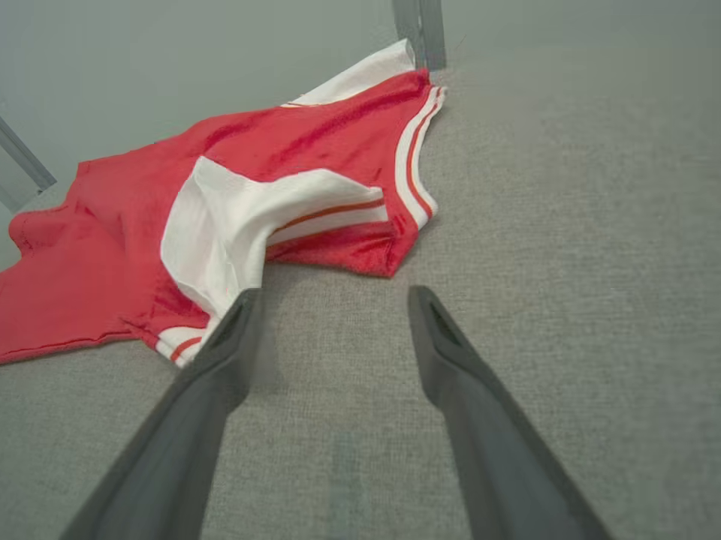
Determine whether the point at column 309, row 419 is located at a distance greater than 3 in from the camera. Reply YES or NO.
YES
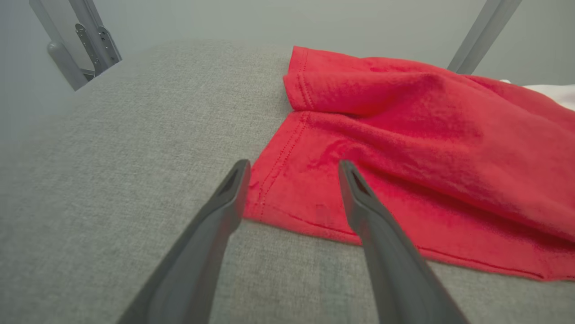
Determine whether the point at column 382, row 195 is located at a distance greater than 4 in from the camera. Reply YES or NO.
YES
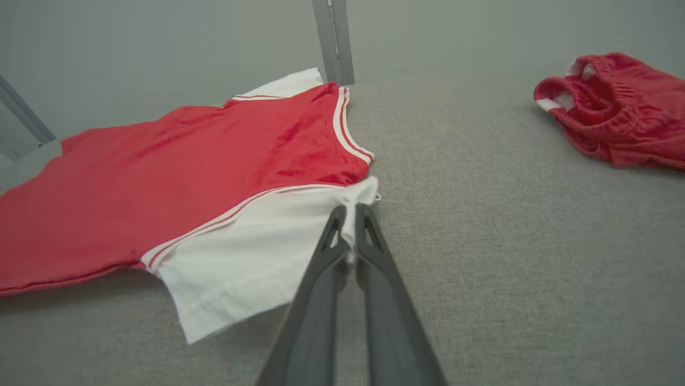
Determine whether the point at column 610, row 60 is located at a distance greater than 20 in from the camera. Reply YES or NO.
NO
